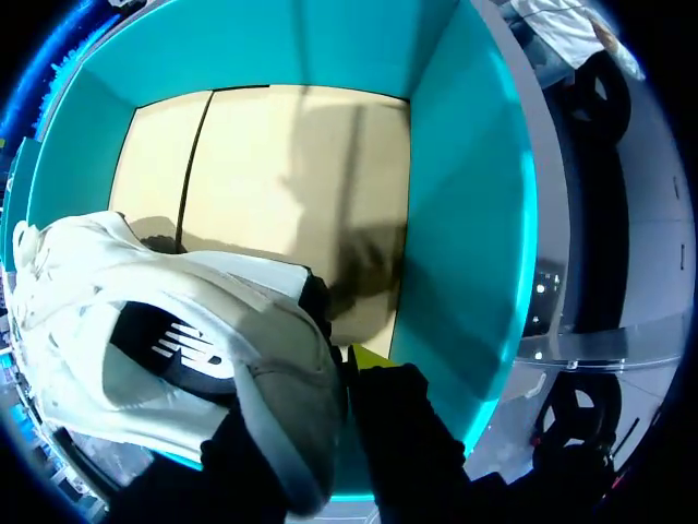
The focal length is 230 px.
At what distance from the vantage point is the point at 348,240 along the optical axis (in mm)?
194

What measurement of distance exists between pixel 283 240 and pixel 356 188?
7.7 cm

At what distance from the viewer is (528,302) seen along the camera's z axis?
63 millimetres

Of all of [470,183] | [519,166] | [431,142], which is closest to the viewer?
[519,166]

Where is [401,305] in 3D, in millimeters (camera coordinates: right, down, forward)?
(51, 37, 191)

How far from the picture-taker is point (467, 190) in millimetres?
102

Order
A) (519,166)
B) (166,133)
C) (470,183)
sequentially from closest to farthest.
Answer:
(519,166) < (470,183) < (166,133)

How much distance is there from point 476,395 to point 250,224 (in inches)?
7.85

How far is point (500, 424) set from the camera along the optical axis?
217 mm

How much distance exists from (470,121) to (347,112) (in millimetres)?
132

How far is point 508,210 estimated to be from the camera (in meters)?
0.071

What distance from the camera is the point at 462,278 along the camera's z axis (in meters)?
0.103

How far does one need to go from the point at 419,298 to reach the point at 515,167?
111 mm

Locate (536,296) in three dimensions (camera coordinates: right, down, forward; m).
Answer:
(0.247, 0.045, 0.214)

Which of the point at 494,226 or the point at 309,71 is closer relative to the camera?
the point at 494,226

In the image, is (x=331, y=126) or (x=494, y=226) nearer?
(x=494, y=226)

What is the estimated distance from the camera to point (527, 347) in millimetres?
216

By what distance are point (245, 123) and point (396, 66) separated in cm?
15.1

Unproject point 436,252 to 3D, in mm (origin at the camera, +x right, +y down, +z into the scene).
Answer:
(59, -5, 135)

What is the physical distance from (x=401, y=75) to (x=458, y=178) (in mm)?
132

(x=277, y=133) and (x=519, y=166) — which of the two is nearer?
(x=519, y=166)

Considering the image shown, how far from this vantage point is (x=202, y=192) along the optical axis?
7.24 inches

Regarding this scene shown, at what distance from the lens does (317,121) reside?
0.186 m
